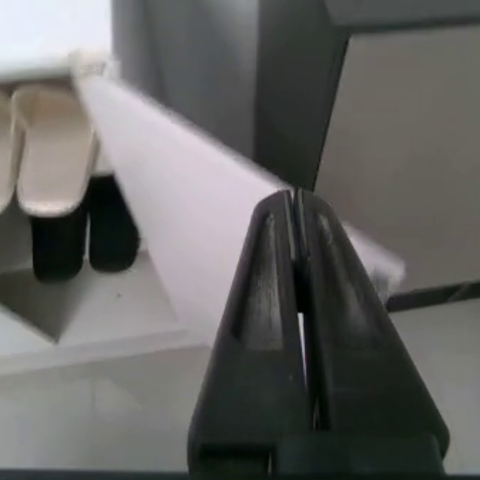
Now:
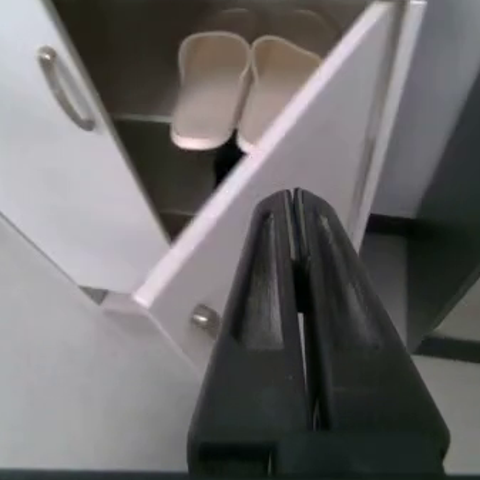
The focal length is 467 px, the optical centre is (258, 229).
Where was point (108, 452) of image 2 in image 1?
out of view
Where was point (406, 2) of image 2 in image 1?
[118, 61]
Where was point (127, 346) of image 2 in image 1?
out of view
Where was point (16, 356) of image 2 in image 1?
out of view
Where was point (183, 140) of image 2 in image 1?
out of view
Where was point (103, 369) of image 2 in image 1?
out of view
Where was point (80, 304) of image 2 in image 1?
out of view
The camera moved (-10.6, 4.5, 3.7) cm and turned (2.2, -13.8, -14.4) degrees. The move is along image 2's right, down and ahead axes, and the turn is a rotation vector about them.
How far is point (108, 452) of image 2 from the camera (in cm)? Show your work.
In image 1: out of view, so can't triangulate
Depth by eye: about 105.2 cm
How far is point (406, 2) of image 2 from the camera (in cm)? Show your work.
In image 1: (118, 61)
Lens distortion: small
Without the rotation = (118, 61) rotated by (-2.2, 13.8, 14.4) degrees = (276, 71)
Parallax in x = 276 - 406 = -130 px
Pixels from centre = 276 - 258 = 18 px
Depth = (focal length * move right - pixels from centre * move ahead) / parallax = (467 * (-10.6) - 18 * 3.7) / (-130) = (-4950.2 - 66.6) / (-130) = -5016.8 / (-130) = 38.6 cm
